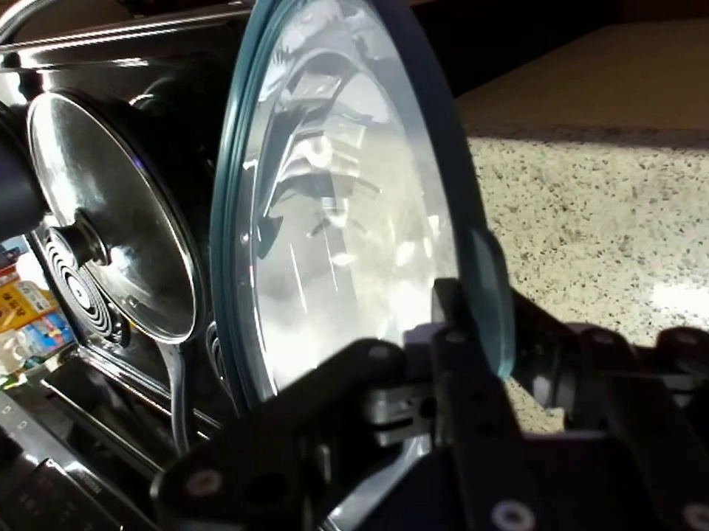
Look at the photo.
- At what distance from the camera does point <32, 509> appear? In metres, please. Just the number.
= 0.80
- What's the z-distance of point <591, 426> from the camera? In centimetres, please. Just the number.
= 10
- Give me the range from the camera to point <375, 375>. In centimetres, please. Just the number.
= 11
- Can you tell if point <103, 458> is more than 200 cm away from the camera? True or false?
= false
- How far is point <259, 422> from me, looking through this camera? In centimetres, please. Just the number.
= 10
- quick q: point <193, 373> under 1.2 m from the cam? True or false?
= true
